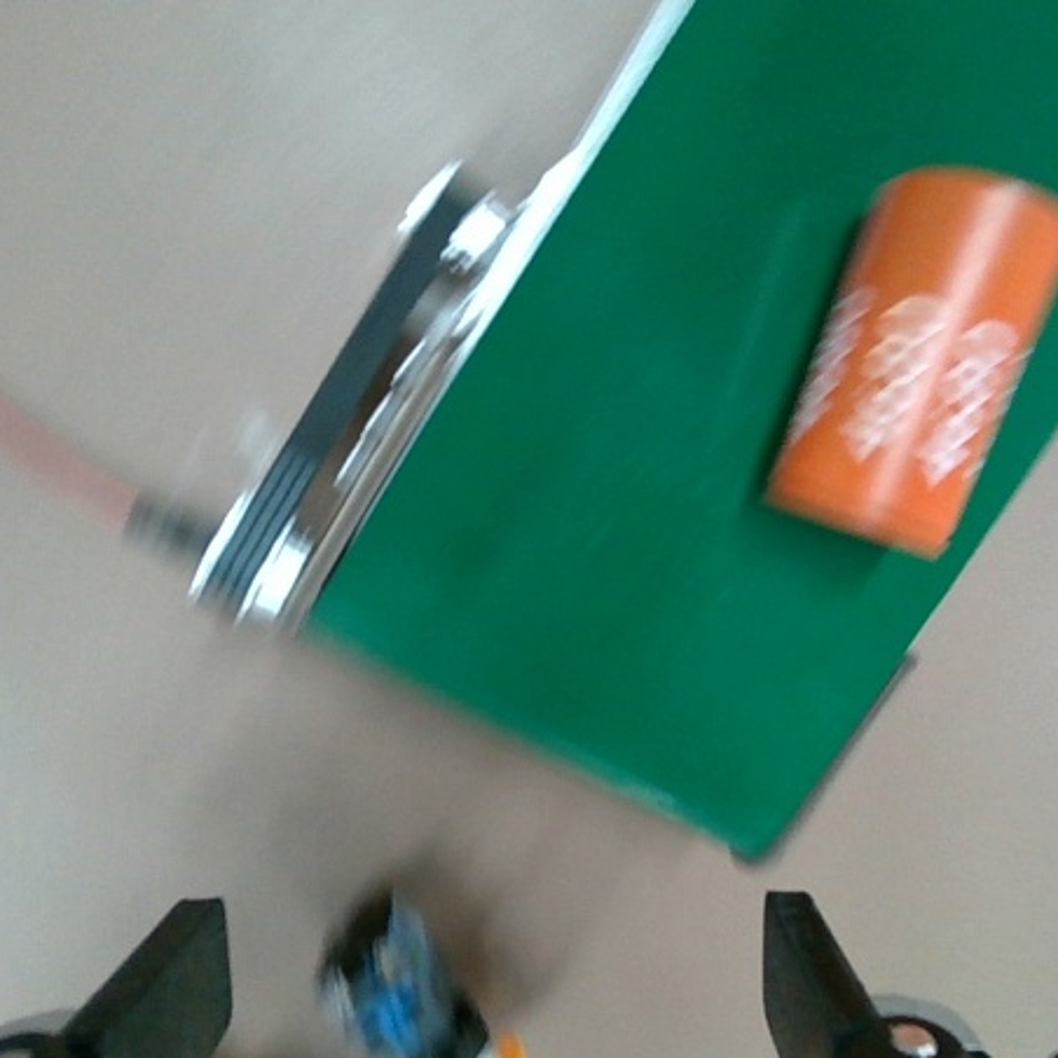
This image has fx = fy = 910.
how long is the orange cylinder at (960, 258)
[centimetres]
about 8.8 cm

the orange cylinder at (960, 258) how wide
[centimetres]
about 5.0 cm

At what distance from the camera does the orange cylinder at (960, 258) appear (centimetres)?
about 21.0 cm

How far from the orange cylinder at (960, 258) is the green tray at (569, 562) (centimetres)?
about 11.8 cm

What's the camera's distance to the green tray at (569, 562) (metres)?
about 0.235 m

